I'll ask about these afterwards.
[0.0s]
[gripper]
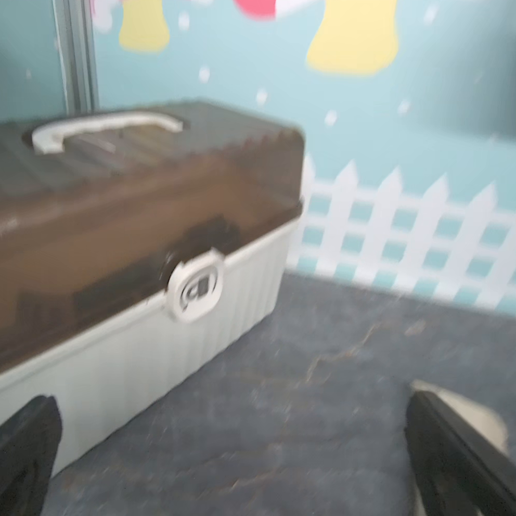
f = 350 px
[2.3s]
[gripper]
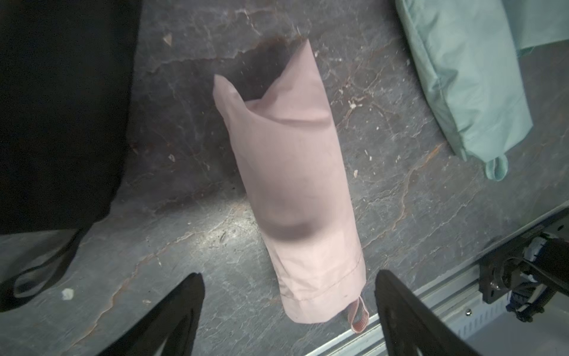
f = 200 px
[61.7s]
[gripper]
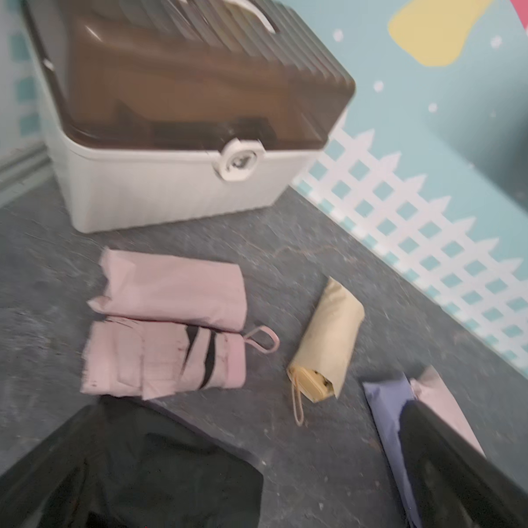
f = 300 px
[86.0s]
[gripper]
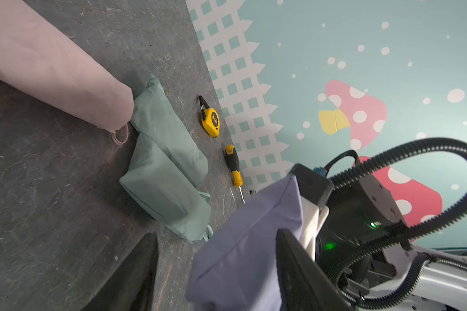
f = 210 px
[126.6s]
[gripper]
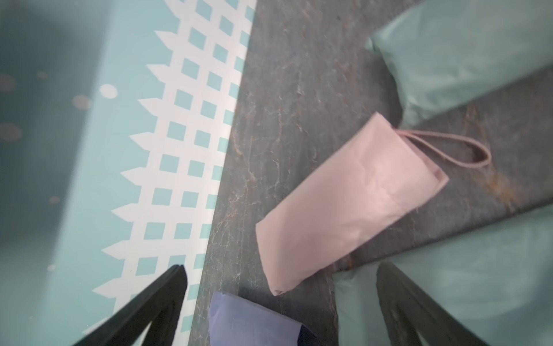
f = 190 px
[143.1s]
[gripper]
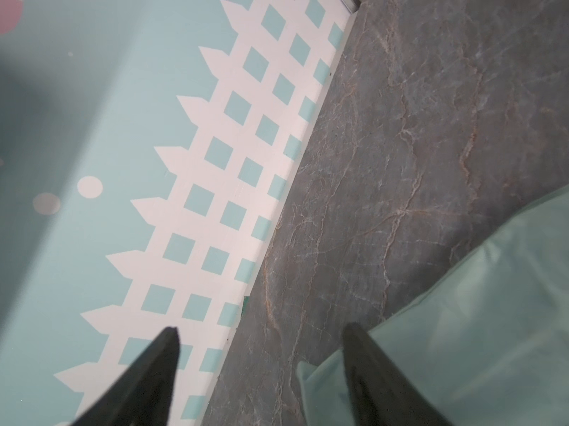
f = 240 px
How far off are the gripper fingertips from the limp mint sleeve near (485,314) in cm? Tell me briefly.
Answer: Close to 11.8 centimeters.
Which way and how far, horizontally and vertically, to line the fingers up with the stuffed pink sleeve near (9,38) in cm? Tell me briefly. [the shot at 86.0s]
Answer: Shift 15.3 centimeters left and 7.2 centimeters up.
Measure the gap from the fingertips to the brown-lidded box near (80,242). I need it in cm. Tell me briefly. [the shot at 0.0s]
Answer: About 14.4 centimeters.
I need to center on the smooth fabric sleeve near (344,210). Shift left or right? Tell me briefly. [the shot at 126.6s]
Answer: Easy: right.
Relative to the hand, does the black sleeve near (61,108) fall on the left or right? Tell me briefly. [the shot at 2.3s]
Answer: Left for the black sleeve near (61,108).
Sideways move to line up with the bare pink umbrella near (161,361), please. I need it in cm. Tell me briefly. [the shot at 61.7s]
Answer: Just about 7.9 centimeters left.
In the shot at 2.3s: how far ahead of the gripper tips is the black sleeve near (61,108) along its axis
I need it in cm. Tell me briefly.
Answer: Around 2.7 centimeters to go.
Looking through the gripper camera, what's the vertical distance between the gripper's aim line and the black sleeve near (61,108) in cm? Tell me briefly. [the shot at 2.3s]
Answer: 7.3 centimeters up relative to the gripper axis.
